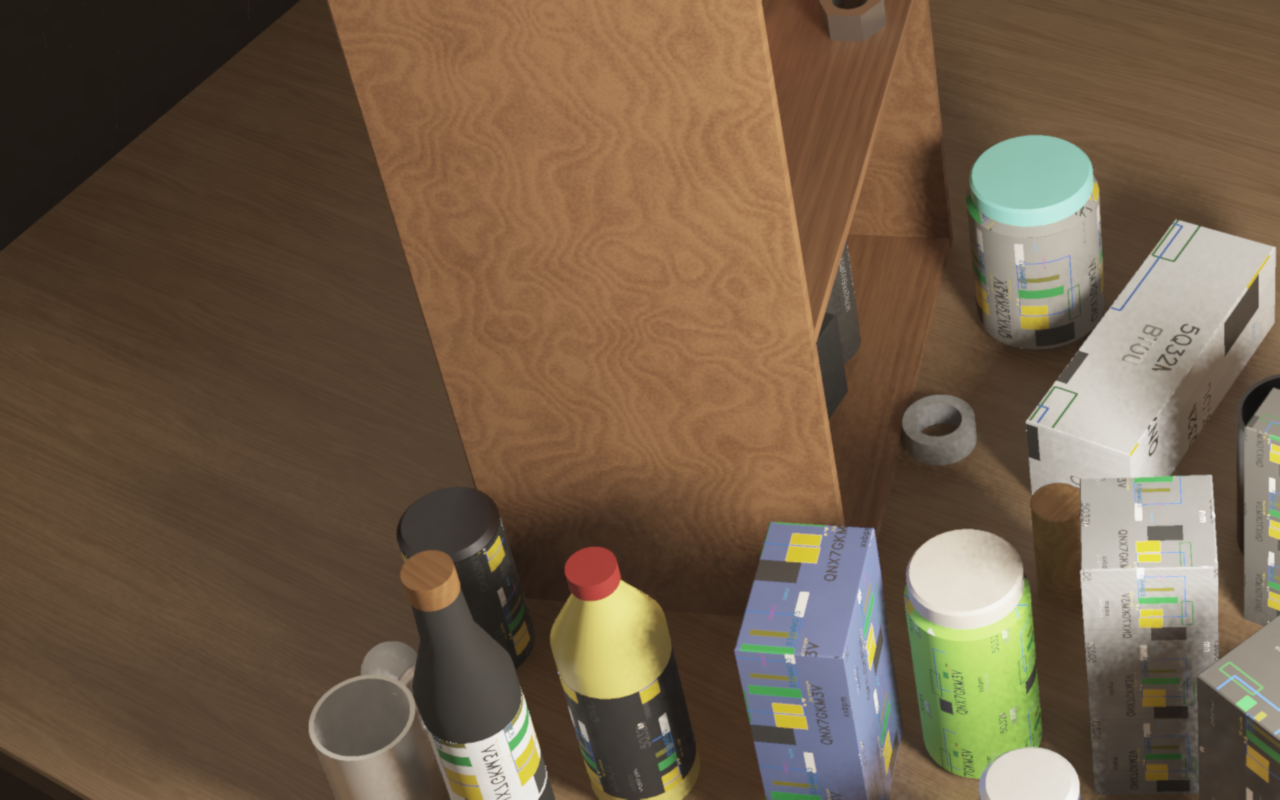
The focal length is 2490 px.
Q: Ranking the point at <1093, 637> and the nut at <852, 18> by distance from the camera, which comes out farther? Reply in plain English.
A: Comparing the point at <1093, 637> with the nut at <852, 18>, the object at greater depth is the nut at <852, 18>.
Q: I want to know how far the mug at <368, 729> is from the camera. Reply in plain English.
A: In this image, the depth of the mug at <368, 729> is roughly 1.55 m.
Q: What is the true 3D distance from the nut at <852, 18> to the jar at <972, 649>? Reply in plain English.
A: The estimated distance from the jar at <972, 649> to the nut at <852, 18> is 0.44 m.
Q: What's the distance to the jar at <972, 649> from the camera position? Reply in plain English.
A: From where the picture was taken, the jar at <972, 649> is about 1.40 m away.
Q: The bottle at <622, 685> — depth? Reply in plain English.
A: The distance between the lens and the bottle at <622, 685> is 1.43 m.
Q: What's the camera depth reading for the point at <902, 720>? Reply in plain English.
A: From the lens, the point at <902, 720> is about 1.53 m away.
